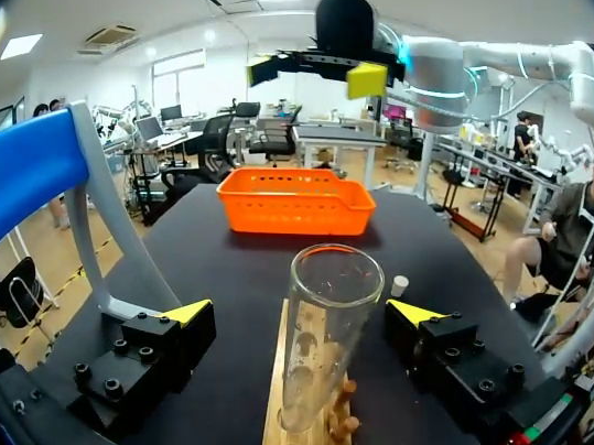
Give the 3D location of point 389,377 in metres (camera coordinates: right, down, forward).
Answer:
(0.101, 0.170, 0.201)

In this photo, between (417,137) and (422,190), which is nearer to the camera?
(422,190)

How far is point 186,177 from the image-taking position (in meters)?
1.49

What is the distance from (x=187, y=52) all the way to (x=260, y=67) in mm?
6060

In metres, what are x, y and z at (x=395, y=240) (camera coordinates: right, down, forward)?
(0.195, 0.037, 0.438)

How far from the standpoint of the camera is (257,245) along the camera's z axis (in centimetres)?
41.6

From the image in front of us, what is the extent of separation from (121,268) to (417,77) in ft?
1.99

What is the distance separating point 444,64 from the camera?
0.795ft

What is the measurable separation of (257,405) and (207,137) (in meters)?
1.46

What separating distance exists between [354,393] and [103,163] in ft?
1.05

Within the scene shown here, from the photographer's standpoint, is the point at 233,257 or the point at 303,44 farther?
the point at 303,44

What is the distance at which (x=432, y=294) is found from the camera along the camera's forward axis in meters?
0.31

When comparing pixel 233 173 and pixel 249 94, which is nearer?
pixel 233 173

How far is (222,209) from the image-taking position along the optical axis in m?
0.53

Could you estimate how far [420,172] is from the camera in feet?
7.27

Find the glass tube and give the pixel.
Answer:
(325, 350)

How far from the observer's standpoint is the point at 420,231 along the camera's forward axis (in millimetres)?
466

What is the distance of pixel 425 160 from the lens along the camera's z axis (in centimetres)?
212.7
